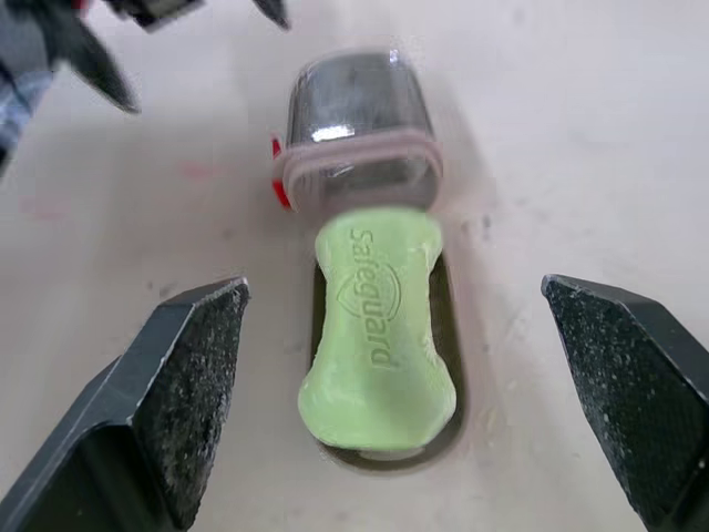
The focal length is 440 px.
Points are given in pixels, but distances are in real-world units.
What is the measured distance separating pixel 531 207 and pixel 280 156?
0.365 ft

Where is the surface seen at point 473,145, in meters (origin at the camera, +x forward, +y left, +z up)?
(0.220, -0.060, 0.060)

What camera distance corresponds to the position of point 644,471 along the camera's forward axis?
0.226 ft

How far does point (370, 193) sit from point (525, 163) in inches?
3.37

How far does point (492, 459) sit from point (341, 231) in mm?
93

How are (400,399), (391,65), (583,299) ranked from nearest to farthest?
1. (583,299)
2. (400,399)
3. (391,65)

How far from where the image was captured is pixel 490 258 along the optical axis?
18.1cm

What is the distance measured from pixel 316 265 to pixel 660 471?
0.15 m

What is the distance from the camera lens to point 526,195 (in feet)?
0.65

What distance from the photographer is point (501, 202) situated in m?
0.20

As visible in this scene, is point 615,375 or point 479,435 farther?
point 479,435

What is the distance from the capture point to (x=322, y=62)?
207 mm

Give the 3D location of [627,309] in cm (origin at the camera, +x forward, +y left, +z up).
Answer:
(7.3, -4.6, -0.8)

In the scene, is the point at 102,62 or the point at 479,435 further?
the point at 102,62

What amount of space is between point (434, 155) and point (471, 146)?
0.06 m

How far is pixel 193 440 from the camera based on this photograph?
0.227ft

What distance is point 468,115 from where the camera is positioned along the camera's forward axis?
234 mm

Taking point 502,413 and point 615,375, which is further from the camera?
point 502,413

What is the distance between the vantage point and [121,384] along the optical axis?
60 mm

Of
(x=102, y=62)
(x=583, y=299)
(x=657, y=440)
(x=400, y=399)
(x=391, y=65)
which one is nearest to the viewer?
(x=657, y=440)

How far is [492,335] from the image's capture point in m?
0.16

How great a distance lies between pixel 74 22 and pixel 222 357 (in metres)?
0.17

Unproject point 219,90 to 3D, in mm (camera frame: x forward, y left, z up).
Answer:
(285, 90, 115)
